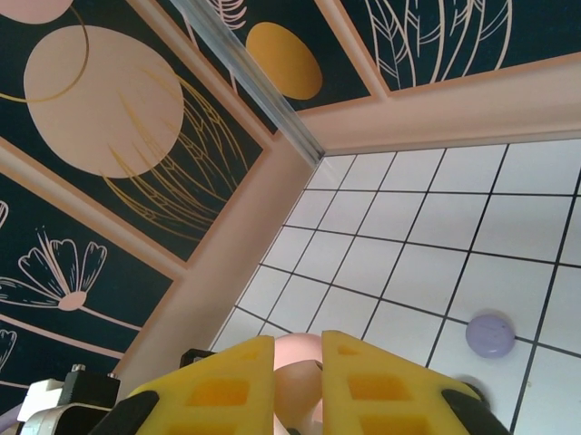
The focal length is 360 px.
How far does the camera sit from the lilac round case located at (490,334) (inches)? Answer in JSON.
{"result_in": 15.5}

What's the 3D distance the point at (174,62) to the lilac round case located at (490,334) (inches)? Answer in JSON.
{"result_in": 26.8}

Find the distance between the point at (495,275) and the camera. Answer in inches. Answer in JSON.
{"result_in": 17.7}

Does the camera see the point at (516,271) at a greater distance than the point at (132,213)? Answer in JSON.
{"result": false}

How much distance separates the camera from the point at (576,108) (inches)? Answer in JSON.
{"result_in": 19.3}

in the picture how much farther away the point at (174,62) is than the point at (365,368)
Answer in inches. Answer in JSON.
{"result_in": 24.0}

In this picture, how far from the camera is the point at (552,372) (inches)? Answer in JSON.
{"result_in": 14.1}

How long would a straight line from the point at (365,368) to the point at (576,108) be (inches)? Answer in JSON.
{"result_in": 23.4}

